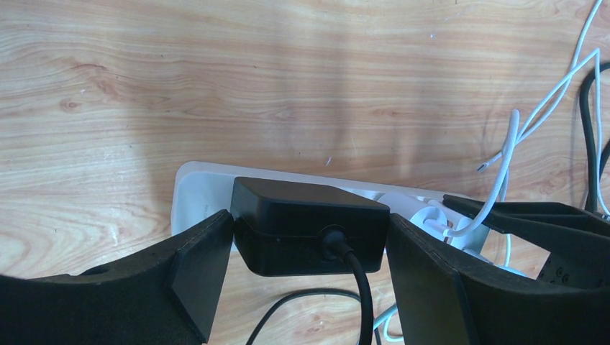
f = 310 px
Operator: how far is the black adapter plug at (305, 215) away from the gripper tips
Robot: 1.1 in
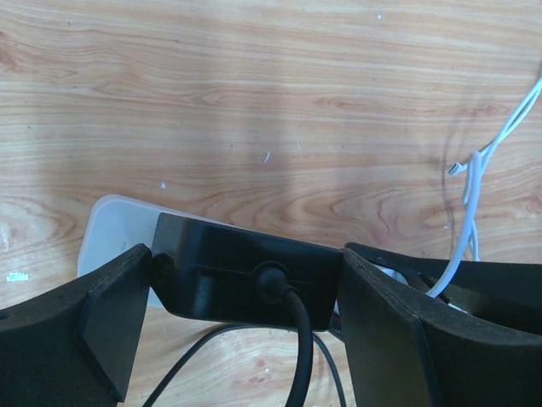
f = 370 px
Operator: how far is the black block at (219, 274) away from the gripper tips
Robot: 1.2 in
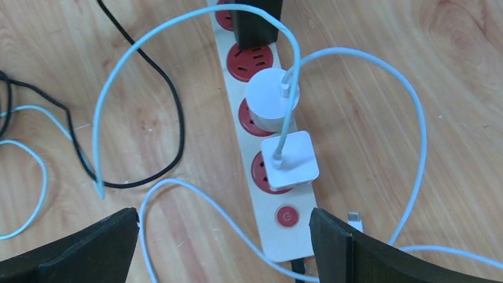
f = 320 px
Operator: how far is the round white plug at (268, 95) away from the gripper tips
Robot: 3.6 in
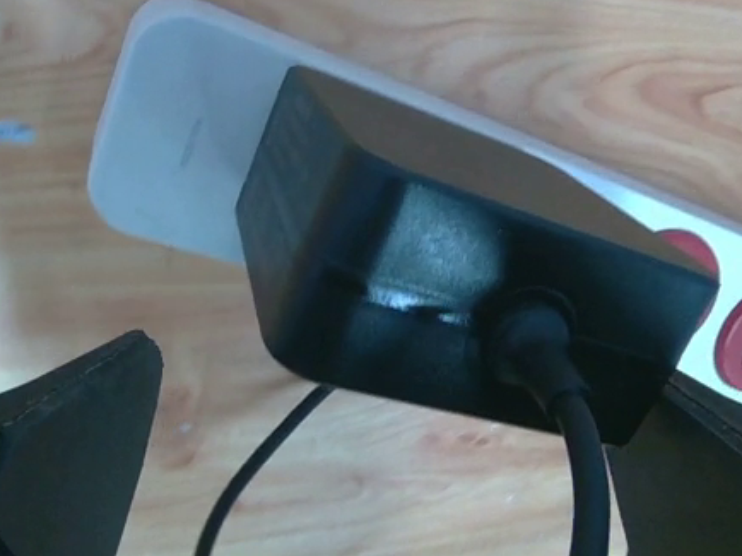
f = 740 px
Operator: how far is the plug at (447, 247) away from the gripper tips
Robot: 2.3 in
